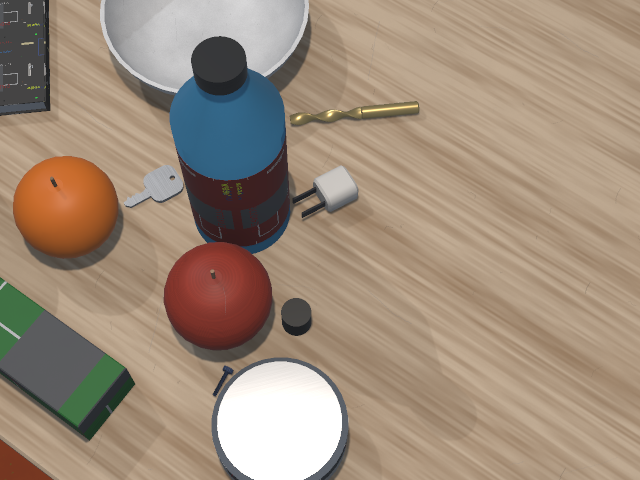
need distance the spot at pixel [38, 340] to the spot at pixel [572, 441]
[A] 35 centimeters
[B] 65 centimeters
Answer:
A
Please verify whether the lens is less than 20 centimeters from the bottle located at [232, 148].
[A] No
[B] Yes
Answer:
A
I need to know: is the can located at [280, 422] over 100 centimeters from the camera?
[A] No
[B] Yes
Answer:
A
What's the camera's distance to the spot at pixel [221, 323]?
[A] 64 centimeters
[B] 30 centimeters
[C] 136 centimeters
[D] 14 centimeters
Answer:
A
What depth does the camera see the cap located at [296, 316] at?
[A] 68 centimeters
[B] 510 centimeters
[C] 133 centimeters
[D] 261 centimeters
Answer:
A
